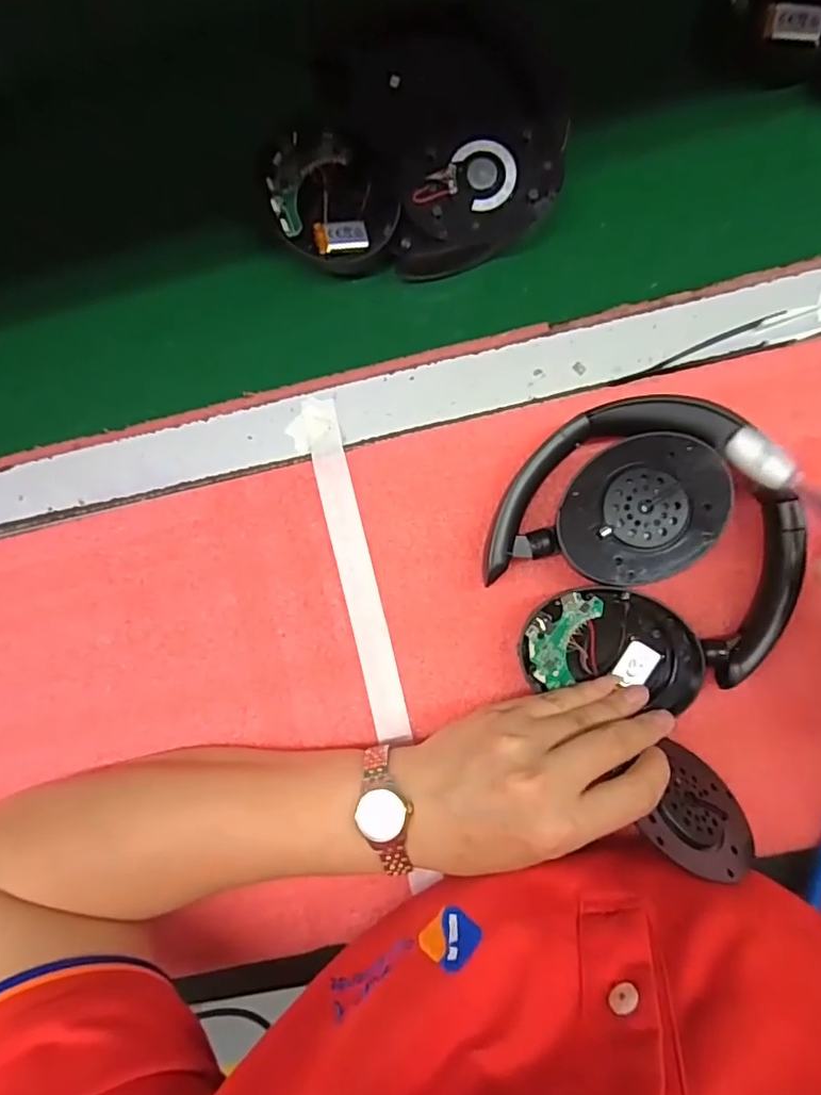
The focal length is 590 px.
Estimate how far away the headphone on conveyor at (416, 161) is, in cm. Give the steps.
Edges: (264, 149), (566, 149)
Real size ≈ 17.2 cm
Size in the image = 566 − 264 = 302 px
Distance = focal length × real size / size in the image = 590 × 17.2 / 302 = 33.6 cm
